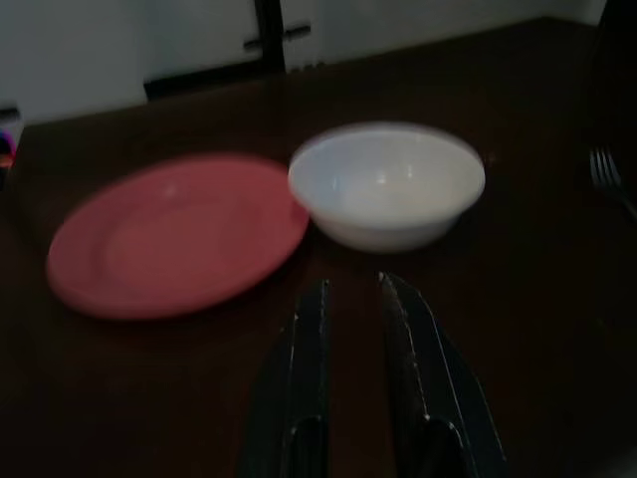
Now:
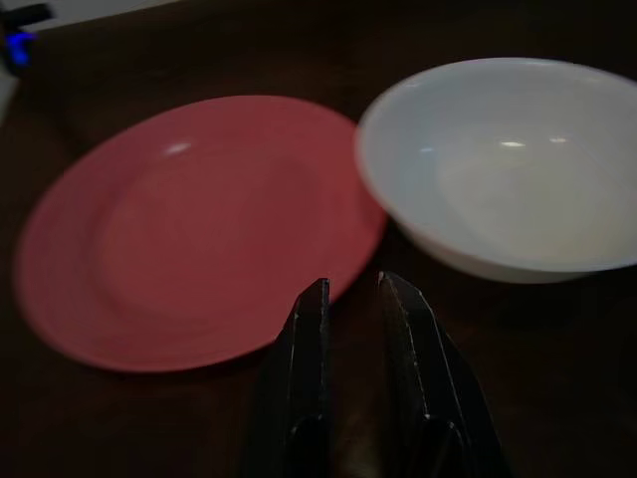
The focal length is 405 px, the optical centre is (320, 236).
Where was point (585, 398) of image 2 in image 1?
[400, 270]
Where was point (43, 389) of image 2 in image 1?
[84, 308]
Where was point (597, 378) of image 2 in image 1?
[406, 262]
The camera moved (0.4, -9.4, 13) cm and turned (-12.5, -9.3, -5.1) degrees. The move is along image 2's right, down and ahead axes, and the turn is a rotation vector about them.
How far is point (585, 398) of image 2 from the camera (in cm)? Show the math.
Same point in image 1: (400, 270)
Lens distortion: small
Without the rotation = (400, 270) rotated by (12.5, 9.3, 5.1) degrees = (472, 191)
Disparity in y = 191 - 398 = -207 px
Pixels from centre = 191 - 236 = -45 px
Depth = (focal length × move down - pixels from centre × move ahead) / disparity = (405 × (-9.4) - (-45) × 13) / (-207) = (-3807 - (-585)) / (-207) = -3222 / (-207) = 15.6 cm
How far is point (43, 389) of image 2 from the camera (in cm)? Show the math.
Same point in image 1: (84, 308)
Lens distortion: small
Without the rotation = (84, 308) rotated by (12.5, 9.3, 5.1) degrees = (166, 200)
Disparity in y = 200 - 389 = -189 px
Pixels from centre = 200 - 236 = -36 px
Depth = (focal length × move down - pixels from centre × move ahead) / disparity = (405 × (-9.4) - (-36) × 13) / (-189) = (-3807 - (-468)) / (-189) = -3339 / (-189) = 17.7 cm
